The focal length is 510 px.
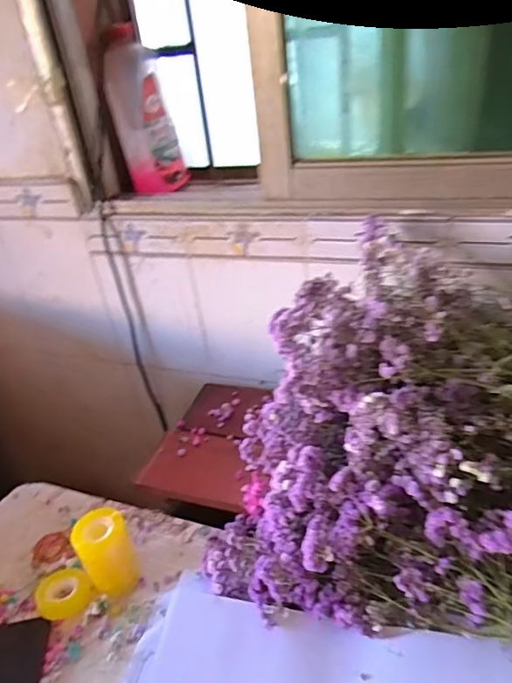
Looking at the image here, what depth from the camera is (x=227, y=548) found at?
0.59m

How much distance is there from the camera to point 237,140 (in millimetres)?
1053

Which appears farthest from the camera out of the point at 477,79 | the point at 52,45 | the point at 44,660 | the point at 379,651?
the point at 52,45

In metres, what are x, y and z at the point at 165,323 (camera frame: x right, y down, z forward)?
(-0.169, -0.033, 0.946)

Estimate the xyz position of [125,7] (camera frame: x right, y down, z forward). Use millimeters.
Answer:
(-246, -629, 953)

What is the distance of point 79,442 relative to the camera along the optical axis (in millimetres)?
1378

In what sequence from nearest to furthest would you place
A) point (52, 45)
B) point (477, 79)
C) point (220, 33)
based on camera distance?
point (477, 79) < point (52, 45) < point (220, 33)

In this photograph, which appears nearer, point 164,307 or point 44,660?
point 44,660

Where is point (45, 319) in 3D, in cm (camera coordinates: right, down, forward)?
(-44.1, -4.7, 106.2)

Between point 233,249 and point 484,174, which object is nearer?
point 484,174

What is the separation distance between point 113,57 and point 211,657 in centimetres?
93.3

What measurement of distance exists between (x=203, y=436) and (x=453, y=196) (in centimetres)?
51.8

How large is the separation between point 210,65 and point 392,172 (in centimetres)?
50.0

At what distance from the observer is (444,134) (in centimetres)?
66.8

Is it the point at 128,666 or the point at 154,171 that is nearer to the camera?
the point at 128,666

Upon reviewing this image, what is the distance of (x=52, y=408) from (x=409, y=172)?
3.614ft

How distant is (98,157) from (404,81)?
52.5cm

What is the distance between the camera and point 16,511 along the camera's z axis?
2.425 ft

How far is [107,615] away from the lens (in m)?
0.59

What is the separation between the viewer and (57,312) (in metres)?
1.03

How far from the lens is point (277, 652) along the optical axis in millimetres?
505

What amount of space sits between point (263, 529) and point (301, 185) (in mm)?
475

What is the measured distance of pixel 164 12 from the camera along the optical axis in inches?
41.74
